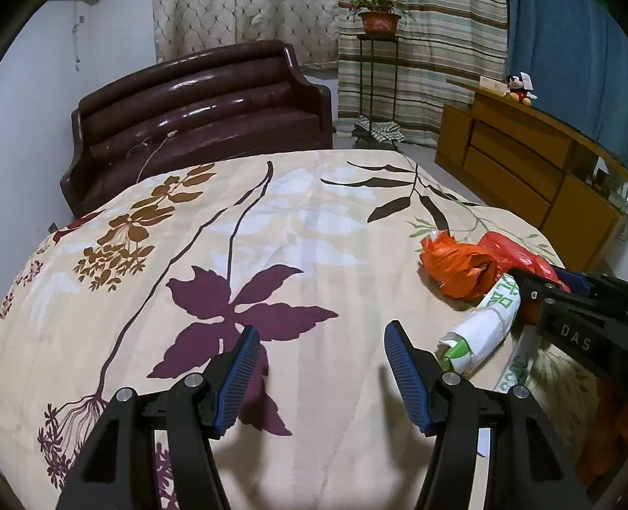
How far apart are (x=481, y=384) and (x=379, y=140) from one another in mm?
1902

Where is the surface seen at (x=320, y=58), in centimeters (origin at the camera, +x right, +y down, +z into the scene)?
(4.1, -173.1, 175.5)

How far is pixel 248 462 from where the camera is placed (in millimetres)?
96

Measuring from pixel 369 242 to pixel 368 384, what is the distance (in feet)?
0.39

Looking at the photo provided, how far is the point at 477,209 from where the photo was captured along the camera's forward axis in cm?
25.7

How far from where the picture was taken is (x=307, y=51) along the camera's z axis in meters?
1.71

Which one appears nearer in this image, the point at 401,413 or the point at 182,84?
the point at 401,413

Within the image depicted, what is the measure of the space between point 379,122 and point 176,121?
152.9 centimetres

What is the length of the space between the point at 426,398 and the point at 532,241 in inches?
10.01

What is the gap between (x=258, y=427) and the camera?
11.0 cm

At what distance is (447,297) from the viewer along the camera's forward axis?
16.6 cm

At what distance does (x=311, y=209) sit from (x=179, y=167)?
137.8 cm

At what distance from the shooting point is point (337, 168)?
350mm

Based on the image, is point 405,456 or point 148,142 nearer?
point 405,456

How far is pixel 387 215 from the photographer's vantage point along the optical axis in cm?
24.2

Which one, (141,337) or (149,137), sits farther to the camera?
(149,137)

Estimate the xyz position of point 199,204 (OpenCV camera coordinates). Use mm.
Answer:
(-146, -66, 297)

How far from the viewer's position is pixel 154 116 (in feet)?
4.73

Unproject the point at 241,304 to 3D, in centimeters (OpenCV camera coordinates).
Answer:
(-5.1, 3.4, 17.1)

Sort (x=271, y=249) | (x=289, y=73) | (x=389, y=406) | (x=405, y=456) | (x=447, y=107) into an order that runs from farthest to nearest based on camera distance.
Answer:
1. (x=289, y=73)
2. (x=447, y=107)
3. (x=271, y=249)
4. (x=389, y=406)
5. (x=405, y=456)

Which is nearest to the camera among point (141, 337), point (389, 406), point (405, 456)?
point (405, 456)

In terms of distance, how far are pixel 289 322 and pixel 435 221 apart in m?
0.17

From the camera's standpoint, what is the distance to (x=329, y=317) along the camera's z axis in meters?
0.16
